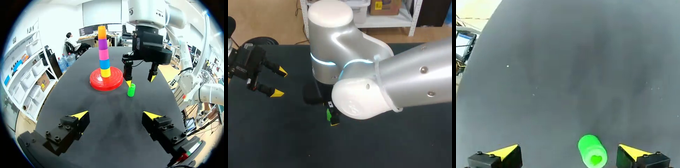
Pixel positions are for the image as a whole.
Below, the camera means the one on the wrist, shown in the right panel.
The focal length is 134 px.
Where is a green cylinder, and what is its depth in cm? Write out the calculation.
Location: (592, 152)
Edge pixels: (581, 157), (603, 146)
Span in the image = sqrt((603 - 581)^2 + (157 - 146)^2) = 25 px
True span: about 2.2 cm
Depth = focal length * true span / span in the image = 134 * 2.2 / 25 = 11.8 cm
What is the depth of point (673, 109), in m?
0.166
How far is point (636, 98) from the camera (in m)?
0.168
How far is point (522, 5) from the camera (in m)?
0.177
